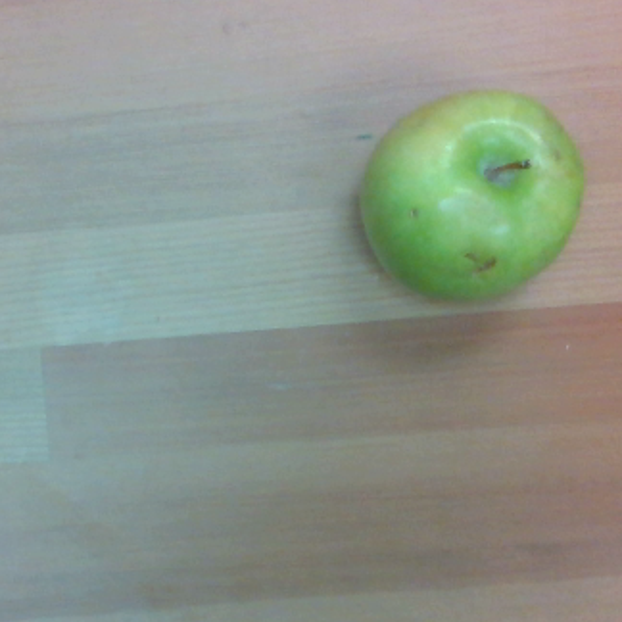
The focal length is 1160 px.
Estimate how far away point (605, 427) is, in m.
0.434
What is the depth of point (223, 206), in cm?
44.1
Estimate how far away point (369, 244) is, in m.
0.438
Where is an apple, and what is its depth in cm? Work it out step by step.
Location: (473, 183)
Endpoints: (427, 104), (518, 284)
Apparent size = √((518 − 427)² + (284 − 104)²) = 202 px
Actual size ≈ 6.8 cm
Distance from the camera = focal length × actual size ÷ apparent size = 1160 × 6.8 ÷ 202 = 39.0 cm
